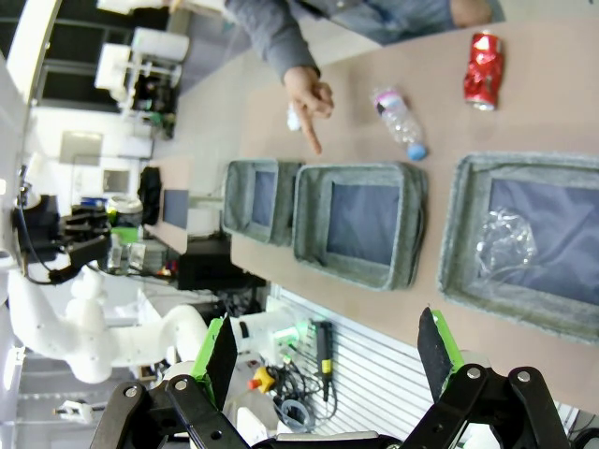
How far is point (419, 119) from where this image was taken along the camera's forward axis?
0.593 m

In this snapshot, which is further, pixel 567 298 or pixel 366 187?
pixel 366 187

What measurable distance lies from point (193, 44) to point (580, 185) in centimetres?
564.2

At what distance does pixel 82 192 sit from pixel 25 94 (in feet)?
7.416

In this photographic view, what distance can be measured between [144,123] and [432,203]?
6.768m

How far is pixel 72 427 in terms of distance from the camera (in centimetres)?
281.1

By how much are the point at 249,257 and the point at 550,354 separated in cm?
88.9

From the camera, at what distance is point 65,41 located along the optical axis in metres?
4.943

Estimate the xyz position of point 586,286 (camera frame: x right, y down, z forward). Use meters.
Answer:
(0.399, 0.075, 0.349)

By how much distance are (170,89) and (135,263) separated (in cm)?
410.0

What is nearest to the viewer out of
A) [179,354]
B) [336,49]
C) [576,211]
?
[576,211]

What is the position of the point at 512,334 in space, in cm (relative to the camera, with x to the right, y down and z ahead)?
(33.5, 15.9, 44.7)

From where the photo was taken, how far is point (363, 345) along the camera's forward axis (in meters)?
0.887

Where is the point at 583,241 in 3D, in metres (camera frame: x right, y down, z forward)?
(0.395, 0.013, 0.356)

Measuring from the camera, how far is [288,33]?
0.589 m

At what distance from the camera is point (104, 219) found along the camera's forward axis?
43.1cm

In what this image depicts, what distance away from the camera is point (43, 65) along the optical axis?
15.631 feet

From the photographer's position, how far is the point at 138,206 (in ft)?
1.424

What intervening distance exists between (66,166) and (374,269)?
658.0 centimetres

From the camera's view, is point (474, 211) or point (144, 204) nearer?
point (474, 211)

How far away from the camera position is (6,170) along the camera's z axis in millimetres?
3874

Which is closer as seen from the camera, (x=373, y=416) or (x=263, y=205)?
(x=373, y=416)

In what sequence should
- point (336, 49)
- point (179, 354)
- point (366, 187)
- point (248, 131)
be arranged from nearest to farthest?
1. point (366, 187)
2. point (179, 354)
3. point (248, 131)
4. point (336, 49)
